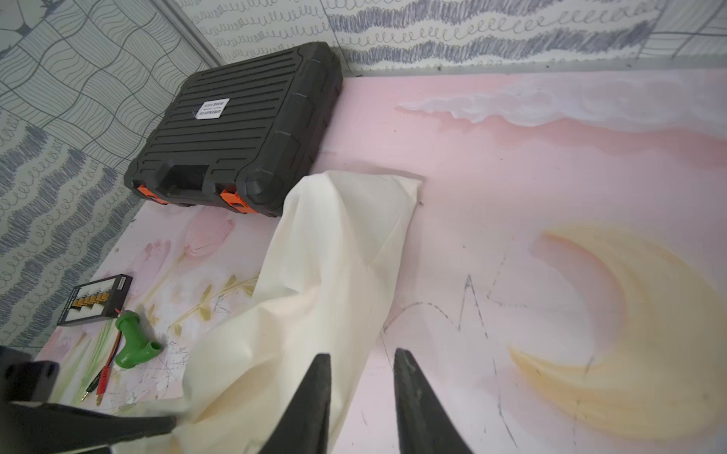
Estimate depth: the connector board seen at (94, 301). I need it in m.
approximately 0.445m
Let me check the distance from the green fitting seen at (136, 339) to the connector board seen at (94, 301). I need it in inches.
approximately 6.6in
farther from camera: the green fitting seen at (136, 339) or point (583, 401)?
the green fitting seen at (136, 339)
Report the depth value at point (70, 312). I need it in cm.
approximately 45.9cm
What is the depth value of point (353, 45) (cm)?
approximately 45.3cm
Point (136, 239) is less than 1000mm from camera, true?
yes
